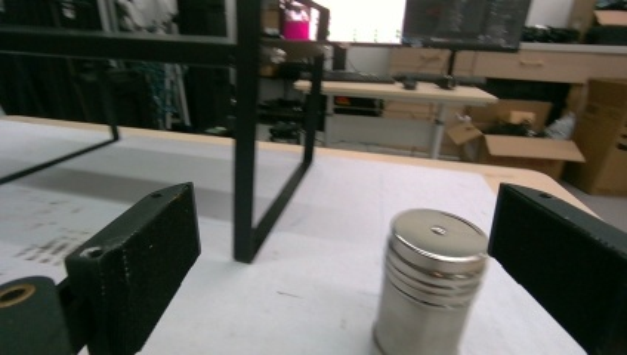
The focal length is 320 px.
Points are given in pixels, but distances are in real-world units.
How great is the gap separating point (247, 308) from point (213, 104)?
2.406 metres

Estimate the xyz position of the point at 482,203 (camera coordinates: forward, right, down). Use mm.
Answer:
(332, 176, 28)

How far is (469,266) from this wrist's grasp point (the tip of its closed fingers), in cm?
5.9

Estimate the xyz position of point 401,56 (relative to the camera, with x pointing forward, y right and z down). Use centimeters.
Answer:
(220.7, 60.7, -82.3)

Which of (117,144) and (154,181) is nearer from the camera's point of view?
(154,181)

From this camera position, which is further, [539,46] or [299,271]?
[539,46]

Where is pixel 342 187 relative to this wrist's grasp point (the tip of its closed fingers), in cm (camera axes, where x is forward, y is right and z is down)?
(24.3, 2.3, 0.5)

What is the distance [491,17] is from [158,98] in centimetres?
199.4

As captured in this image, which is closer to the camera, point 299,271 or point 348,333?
point 348,333

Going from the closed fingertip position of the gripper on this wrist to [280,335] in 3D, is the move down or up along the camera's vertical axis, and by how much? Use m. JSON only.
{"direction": "down", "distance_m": 0.081}

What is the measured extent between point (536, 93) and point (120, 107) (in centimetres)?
266.9

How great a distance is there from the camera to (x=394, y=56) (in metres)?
2.230

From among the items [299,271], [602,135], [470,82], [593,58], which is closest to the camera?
[299,271]

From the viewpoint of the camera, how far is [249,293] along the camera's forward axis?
20.5cm

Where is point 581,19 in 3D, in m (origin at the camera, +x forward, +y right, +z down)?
(2.159, 1.815, -1.058)

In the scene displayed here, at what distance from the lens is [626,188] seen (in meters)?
1.912

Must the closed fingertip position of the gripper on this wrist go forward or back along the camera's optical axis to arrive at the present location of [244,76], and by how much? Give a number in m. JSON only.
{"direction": "forward", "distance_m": 0.066}

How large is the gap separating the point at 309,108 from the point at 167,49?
217mm

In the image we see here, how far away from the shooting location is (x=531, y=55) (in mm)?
2083

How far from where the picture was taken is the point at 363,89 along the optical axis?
128.2 centimetres

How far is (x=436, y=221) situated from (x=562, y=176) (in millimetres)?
2554

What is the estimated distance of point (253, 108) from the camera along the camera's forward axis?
0.608 ft

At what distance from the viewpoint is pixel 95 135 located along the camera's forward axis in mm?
488

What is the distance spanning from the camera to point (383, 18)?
58.80 inches

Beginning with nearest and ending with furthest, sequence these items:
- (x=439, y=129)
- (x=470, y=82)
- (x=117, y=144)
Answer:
(x=117, y=144), (x=470, y=82), (x=439, y=129)

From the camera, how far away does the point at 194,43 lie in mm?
183

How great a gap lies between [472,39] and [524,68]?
946 millimetres
